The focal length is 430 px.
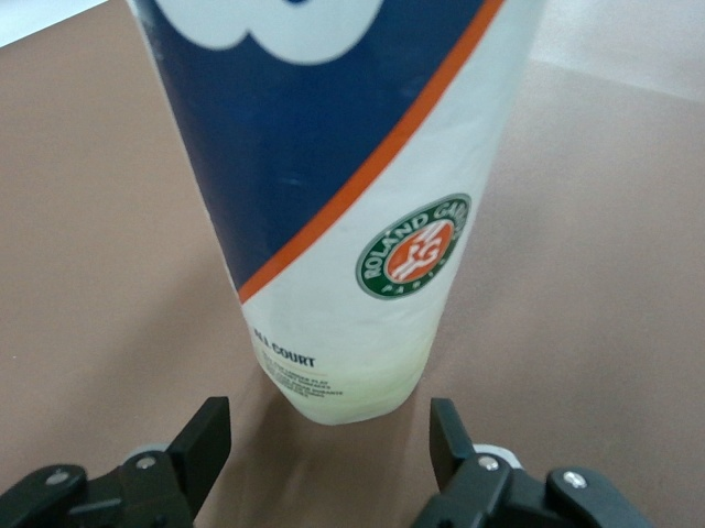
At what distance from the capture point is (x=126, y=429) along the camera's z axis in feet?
0.590

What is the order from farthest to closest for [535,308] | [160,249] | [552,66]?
[552,66] > [160,249] > [535,308]

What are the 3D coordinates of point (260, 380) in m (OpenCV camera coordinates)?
(-0.043, 0.051, 0.194)

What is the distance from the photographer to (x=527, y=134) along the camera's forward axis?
1.013ft

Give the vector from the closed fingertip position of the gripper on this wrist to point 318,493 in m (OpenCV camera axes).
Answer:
(-0.004, 0.026, 0.002)

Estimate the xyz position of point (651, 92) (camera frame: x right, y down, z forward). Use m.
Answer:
(0.241, -0.144, 0.345)

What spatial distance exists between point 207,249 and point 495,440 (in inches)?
6.94

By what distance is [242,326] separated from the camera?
211 millimetres

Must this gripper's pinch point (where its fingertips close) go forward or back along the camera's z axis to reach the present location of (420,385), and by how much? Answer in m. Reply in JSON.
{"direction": "forward", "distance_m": 0.029}

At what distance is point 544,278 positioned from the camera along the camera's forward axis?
0.755ft

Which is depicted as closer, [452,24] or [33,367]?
[452,24]

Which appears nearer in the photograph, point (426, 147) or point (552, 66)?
point (426, 147)

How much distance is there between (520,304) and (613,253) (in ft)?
0.230

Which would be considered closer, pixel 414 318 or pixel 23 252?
pixel 414 318

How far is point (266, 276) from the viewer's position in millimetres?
105

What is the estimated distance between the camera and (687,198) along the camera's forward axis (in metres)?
0.270

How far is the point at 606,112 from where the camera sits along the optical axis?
32.8 cm

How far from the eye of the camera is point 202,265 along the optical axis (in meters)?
0.233

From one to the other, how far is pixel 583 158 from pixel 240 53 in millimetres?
292

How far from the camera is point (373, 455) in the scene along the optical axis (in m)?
0.175

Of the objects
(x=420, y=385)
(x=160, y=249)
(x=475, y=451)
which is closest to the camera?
(x=475, y=451)

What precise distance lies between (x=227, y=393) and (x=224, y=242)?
0.349ft

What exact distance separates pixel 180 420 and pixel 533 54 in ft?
1.327

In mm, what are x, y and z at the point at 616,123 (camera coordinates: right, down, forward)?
(196, -109, 319)

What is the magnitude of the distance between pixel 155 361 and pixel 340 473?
10.0 cm

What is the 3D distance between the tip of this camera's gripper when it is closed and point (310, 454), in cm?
2.0

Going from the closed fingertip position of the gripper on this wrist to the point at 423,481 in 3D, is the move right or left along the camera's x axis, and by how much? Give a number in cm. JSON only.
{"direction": "right", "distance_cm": 3.7}
